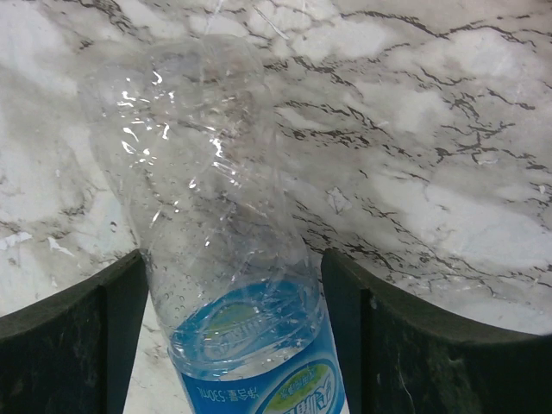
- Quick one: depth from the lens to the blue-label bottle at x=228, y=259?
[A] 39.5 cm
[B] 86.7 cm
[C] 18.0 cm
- C
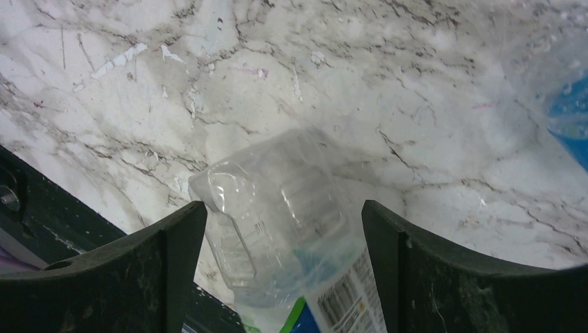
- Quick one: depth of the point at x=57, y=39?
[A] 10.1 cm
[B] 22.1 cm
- B
